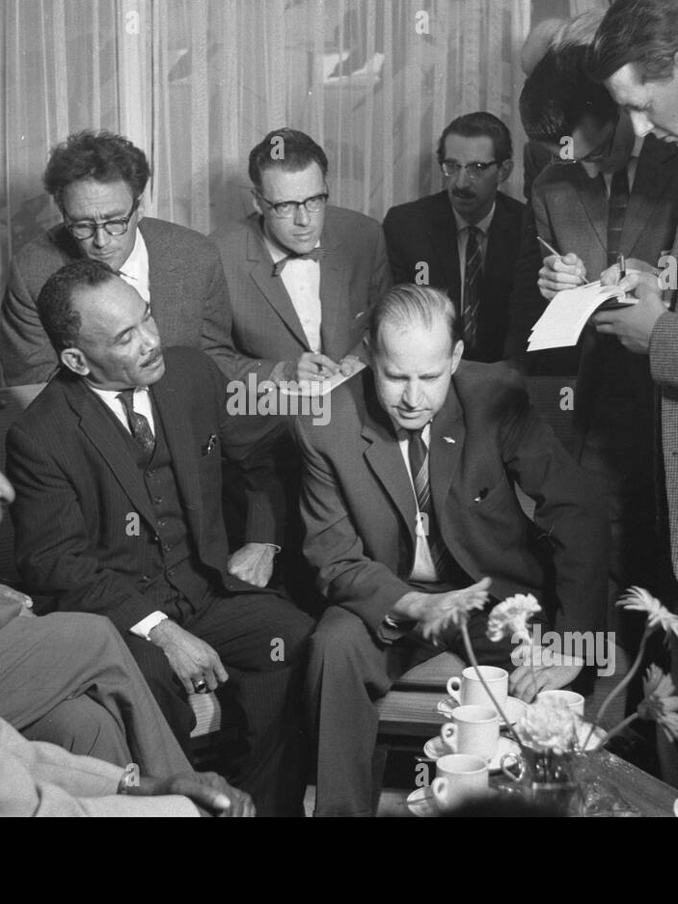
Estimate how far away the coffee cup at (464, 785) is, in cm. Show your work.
Edge pixels: (431, 783), (489, 783)
Actual size ≈ 8.8 cm
Size in pixels = 489 − 431 = 58 px
Focal length ≈ 1260 px
Distance = focal length × actual size / size in pixels = 1260 × 8.8 / 58 = 191.2 cm
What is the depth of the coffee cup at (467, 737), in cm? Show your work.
Edge pixels: (441, 734), (500, 734)
Actual size ≈ 9.8 cm
Size in pixels = 500 − 441 = 59 px
Distance = focal length × actual size / size in pixels = 1260 × 9.8 / 59 = 209.3 cm
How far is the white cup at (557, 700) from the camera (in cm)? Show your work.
Edge pixels: (536, 696), (584, 712)
Actual size ≈ 8.5 cm
Size in pixels = √((584 − 536)² + (712 − 696)²) = 51 px
Distance = focal length × actual size / size in pixels = 1260 × 8.5 / 51 = 210.0 cm
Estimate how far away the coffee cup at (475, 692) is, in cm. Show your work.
Edge pixels: (445, 685), (508, 686)
Actual size ≈ 11.0 cm
Size in pixels = √((508 − 445)² + (686 − 685)²) = 63 px
Distance = focal length × actual size / size in pixels = 1260 × 11.0 / 63 = 220.0 cm
